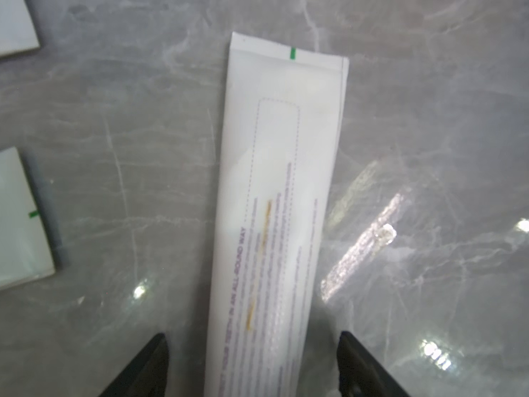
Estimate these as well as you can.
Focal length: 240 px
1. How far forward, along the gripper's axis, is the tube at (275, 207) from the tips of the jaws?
0.02 m
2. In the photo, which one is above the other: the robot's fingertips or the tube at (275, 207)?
the tube at (275, 207)
